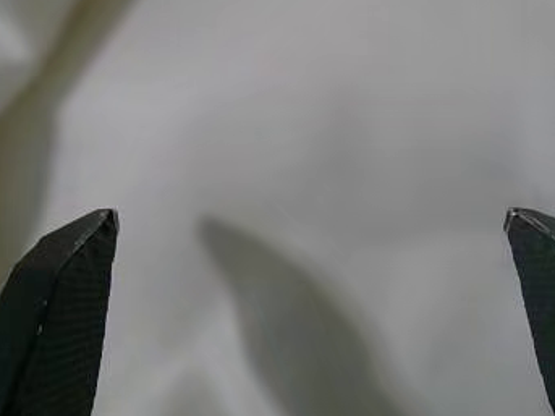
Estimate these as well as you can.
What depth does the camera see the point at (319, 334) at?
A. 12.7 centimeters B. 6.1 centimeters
A. 12.7 centimeters
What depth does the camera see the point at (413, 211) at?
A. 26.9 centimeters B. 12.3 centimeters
B. 12.3 centimeters
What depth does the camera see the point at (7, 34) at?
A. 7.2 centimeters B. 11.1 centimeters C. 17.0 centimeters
B. 11.1 centimeters
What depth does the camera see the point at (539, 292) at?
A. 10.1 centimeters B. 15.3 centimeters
A. 10.1 centimeters
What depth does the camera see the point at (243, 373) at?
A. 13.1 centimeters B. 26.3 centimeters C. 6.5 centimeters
A. 13.1 centimeters
